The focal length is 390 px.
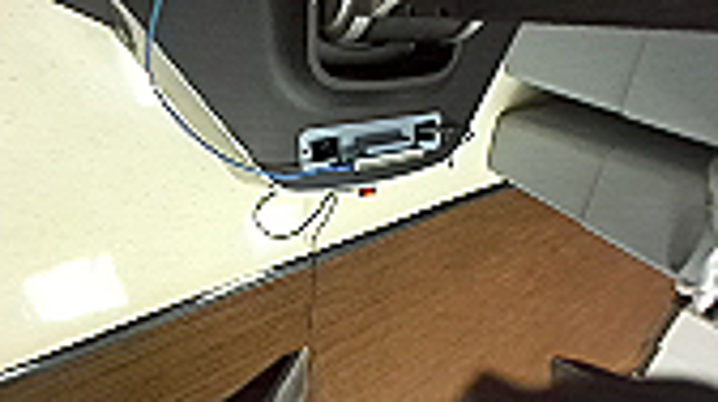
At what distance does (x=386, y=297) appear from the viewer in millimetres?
1266

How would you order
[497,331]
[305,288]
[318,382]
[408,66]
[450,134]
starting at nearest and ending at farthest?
1. [408,66]
2. [450,134]
3. [305,288]
4. [318,382]
5. [497,331]

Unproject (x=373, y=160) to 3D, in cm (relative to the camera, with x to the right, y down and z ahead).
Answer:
(1.9, -5.2, 49.0)

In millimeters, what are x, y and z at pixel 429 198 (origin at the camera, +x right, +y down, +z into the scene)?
(215, -7, 1181)

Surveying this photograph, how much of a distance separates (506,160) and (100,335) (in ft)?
3.74

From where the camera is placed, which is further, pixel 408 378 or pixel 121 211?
pixel 408 378

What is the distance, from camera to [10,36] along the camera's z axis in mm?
553

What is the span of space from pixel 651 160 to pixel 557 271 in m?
1.13

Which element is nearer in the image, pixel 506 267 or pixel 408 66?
pixel 408 66

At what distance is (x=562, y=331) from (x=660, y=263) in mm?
1431

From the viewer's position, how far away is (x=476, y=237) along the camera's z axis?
4.544 feet

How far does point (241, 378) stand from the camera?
1074mm

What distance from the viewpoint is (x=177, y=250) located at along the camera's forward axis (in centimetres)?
82.3

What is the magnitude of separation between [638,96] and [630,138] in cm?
13.7

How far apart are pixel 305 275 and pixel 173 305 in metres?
0.32

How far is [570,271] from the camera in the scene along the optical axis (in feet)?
6.31

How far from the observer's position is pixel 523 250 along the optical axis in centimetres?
160.1

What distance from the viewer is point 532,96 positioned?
3.949ft

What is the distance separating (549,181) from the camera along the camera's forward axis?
1.07 meters

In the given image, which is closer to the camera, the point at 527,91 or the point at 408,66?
the point at 408,66

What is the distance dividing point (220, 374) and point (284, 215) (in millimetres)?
489

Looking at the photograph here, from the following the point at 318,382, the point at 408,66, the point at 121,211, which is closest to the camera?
the point at 408,66

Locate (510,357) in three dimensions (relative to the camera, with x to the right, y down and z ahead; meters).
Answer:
(0.746, 0.767, 1.907)
